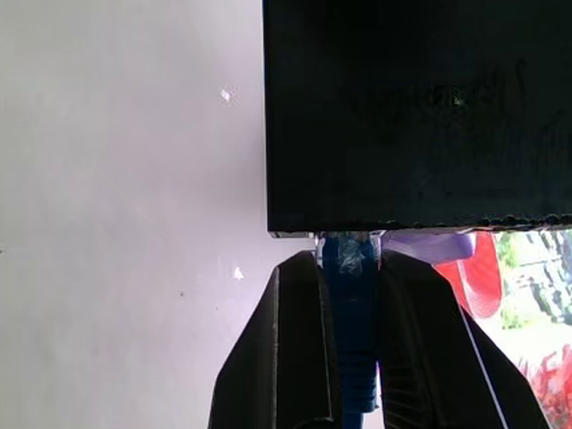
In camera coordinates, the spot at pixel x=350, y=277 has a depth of 9.2cm.
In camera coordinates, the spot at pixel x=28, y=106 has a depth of 18.8cm.
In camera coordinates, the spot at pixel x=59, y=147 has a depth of 19.5cm.
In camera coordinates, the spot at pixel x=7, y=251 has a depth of 16.9cm.
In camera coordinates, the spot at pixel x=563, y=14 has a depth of 9.1cm.
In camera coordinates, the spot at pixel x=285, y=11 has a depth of 9.1cm.
